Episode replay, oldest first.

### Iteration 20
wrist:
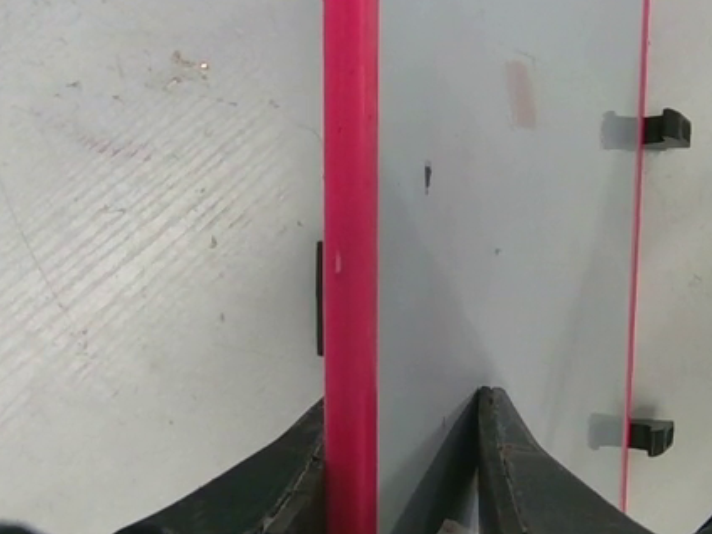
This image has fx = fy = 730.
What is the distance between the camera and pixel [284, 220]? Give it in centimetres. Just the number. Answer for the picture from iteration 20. 33.5

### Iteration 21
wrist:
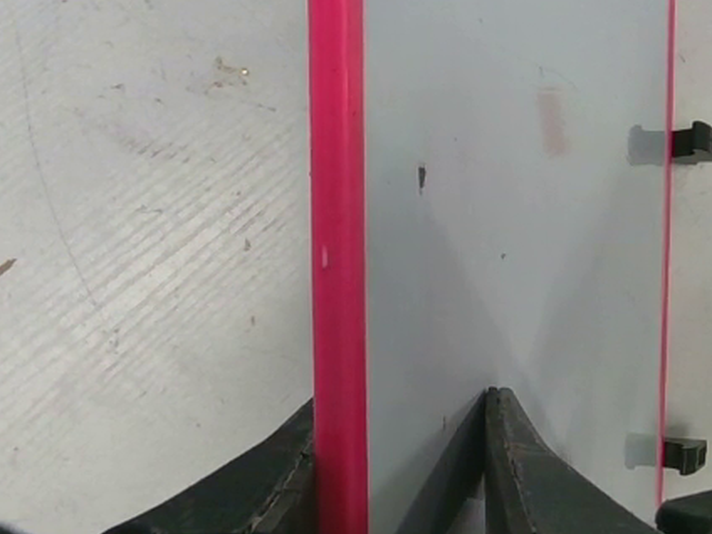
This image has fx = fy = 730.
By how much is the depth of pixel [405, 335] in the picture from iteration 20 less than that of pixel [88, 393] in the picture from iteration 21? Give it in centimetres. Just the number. 21.4
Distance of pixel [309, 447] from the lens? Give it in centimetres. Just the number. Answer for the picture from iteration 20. 10.5
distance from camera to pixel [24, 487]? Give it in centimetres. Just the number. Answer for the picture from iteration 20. 32.8
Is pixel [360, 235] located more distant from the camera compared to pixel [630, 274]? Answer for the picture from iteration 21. no
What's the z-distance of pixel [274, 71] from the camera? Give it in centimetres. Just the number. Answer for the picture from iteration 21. 33.2
